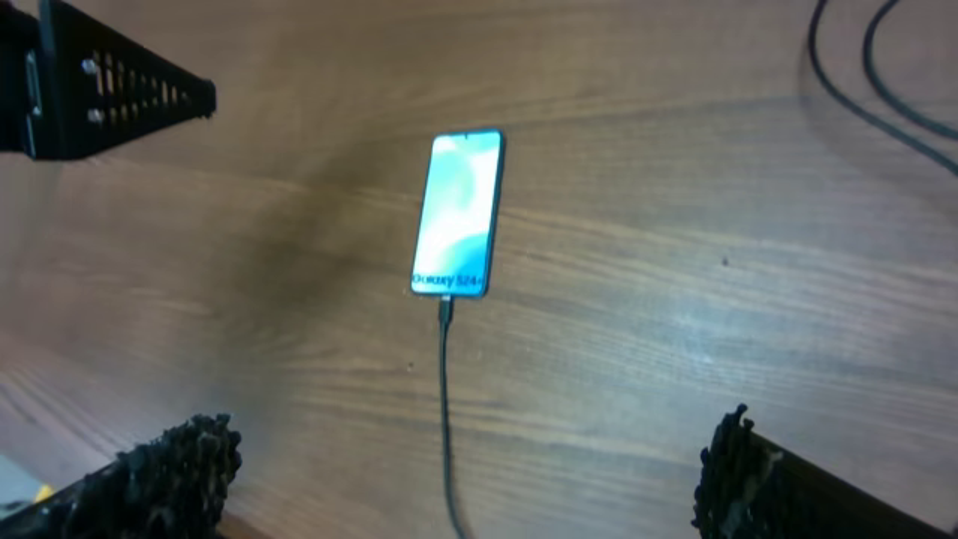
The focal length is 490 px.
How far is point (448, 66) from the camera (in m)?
0.507
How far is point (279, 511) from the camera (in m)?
0.456
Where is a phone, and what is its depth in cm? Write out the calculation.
Location: (464, 178)
Edge pixels: (448, 294), (467, 132)
Span in the image = √((467 - 448)² + (294 - 132)²) = 163 px
Real span ≈ 15.7 cm
Distance from the camera = focal length · real span / span in the image = 490 · 15.7 / 163 = 47.2 cm
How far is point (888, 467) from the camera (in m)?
0.290
